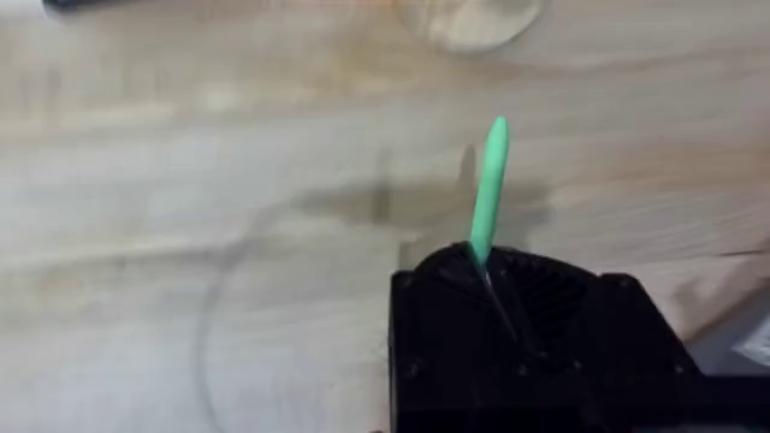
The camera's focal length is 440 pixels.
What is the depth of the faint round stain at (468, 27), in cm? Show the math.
Real size ≈ 8.2 cm
Edges: (408, 27), (528, 27)
Size in pixels = 528 - 408 = 120 px
Distance = focal length · real size / size in pixels = 440 · 8.2 / 120 = 30.1 cm
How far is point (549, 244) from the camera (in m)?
0.300
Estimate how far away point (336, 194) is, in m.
0.308
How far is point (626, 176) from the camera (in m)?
0.300
